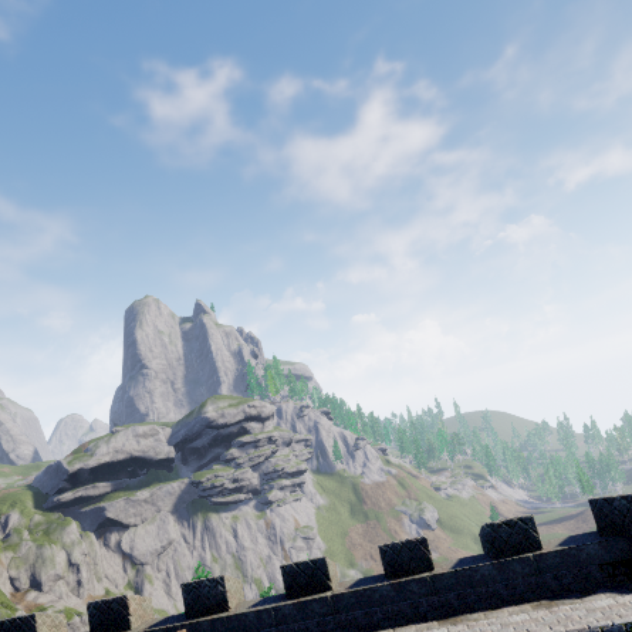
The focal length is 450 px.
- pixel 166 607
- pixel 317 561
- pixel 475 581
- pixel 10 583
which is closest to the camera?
pixel 475 581

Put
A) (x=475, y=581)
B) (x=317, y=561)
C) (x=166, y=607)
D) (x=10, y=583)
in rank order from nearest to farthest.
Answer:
(x=475, y=581)
(x=317, y=561)
(x=10, y=583)
(x=166, y=607)

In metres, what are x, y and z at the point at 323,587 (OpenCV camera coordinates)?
(0.20, 7.60, 11.82)

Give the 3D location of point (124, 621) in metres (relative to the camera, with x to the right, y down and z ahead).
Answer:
(-5.55, 8.95, 12.33)

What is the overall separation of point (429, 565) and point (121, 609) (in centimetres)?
895

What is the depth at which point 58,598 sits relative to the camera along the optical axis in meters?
64.3

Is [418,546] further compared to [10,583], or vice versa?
[10,583]

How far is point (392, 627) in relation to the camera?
11.1m

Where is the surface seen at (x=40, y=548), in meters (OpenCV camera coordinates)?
(-43.98, 37.85, 69.24)

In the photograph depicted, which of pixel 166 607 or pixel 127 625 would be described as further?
pixel 166 607

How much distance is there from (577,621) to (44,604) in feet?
260

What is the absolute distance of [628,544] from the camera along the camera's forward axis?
10.9 metres

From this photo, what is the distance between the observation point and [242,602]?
491 inches

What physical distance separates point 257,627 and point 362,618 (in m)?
2.86

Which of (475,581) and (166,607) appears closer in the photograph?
(475,581)

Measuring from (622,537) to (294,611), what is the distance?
8694 mm

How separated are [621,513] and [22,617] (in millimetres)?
17219

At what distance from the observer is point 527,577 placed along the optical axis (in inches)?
432

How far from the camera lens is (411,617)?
1111 cm

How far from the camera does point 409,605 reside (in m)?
11.2

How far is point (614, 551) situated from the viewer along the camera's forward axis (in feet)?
35.7

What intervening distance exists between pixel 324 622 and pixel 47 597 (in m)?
74.4

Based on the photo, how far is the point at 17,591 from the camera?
212 feet
